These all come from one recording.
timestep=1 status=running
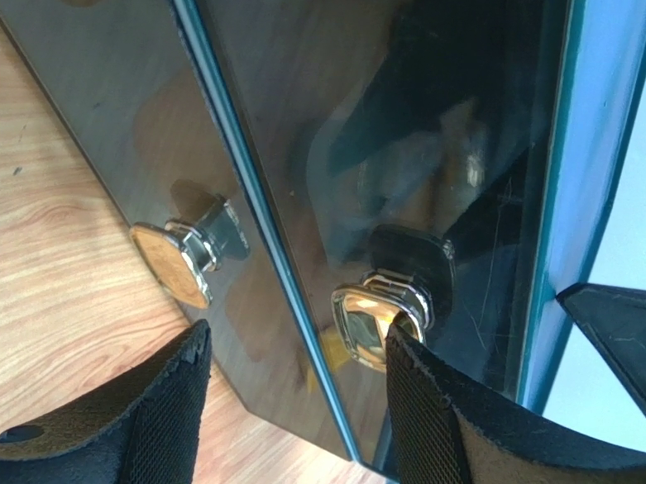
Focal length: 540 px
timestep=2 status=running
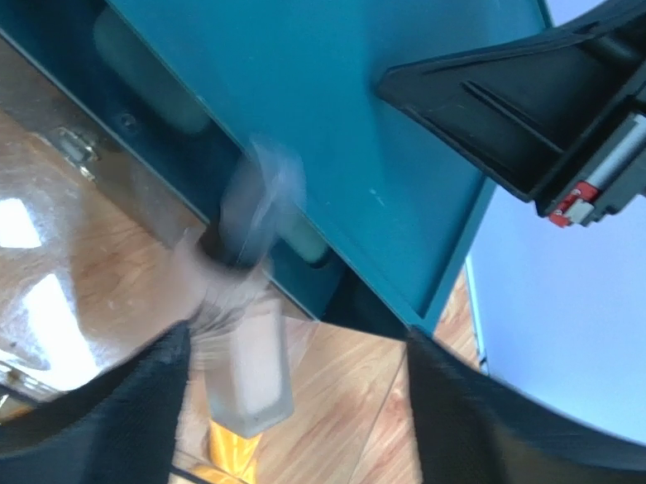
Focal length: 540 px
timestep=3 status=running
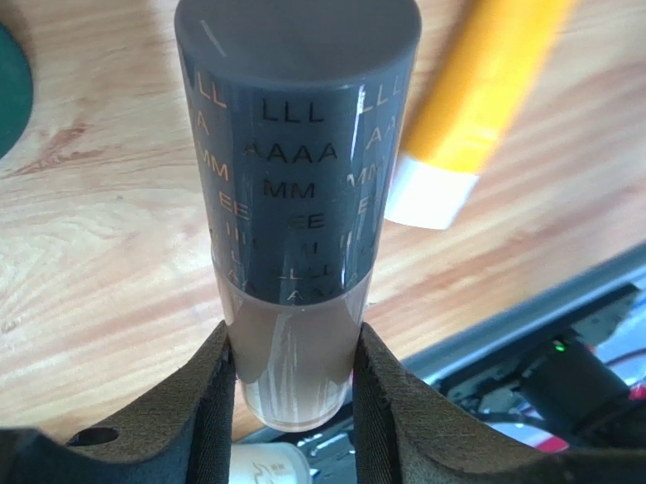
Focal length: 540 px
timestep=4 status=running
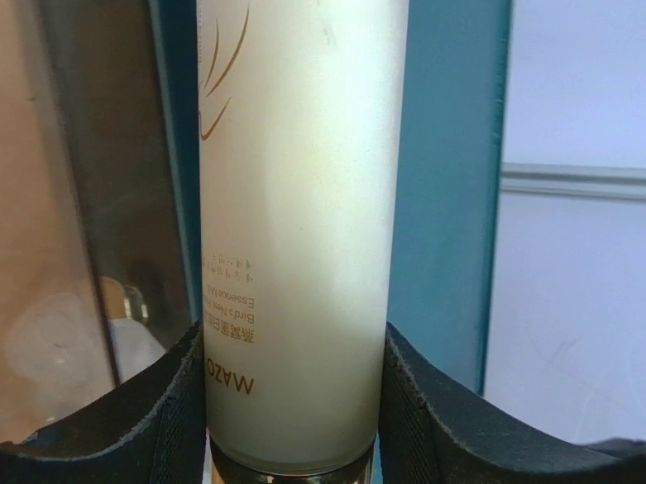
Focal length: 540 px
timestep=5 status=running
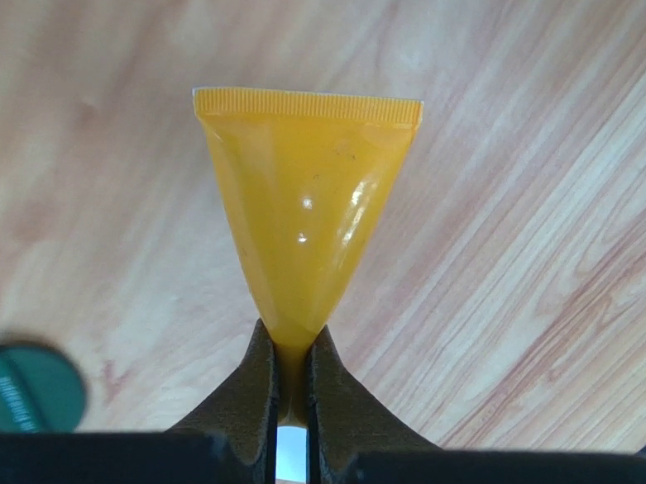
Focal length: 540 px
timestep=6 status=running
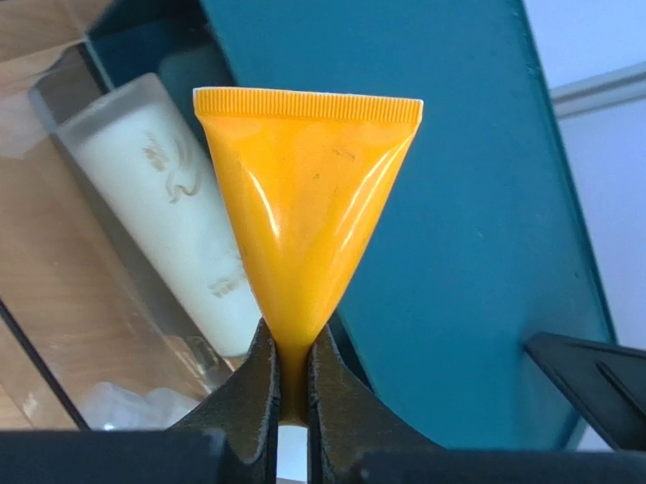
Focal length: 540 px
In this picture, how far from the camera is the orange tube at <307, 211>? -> Around 0.112 meters
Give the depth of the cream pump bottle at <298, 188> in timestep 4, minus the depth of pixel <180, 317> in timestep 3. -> -0.113 meters
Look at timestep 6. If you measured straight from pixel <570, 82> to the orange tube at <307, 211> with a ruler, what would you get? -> Around 0.519 meters
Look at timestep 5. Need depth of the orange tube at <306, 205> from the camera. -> Around 0.107 meters
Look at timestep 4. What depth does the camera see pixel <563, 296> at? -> Around 0.590 meters
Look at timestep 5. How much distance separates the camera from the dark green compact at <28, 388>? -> Around 0.220 meters
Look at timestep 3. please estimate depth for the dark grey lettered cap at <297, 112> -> Around 0.065 meters
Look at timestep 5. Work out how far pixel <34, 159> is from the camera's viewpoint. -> Around 0.200 meters
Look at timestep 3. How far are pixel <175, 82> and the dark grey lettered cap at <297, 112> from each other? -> Around 0.099 meters
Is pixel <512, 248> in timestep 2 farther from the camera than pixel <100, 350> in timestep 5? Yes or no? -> Yes
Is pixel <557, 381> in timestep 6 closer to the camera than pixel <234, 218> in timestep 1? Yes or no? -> No
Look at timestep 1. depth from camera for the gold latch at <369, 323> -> Around 0.162 meters
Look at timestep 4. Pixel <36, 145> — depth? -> Around 0.255 meters
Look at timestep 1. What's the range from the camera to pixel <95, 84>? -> Around 0.156 meters
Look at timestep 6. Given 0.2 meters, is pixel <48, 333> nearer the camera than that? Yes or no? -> No
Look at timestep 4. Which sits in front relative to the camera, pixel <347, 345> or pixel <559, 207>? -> Pixel <347, 345>
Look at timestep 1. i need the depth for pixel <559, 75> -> Around 0.092 meters
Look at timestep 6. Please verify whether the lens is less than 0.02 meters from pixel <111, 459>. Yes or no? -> No
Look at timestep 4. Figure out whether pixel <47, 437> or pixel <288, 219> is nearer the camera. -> Pixel <47, 437>
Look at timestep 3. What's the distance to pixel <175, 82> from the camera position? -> Around 0.152 meters
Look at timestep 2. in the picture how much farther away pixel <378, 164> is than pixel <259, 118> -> Around 0.051 meters
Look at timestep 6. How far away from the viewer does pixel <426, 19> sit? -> Around 0.260 meters
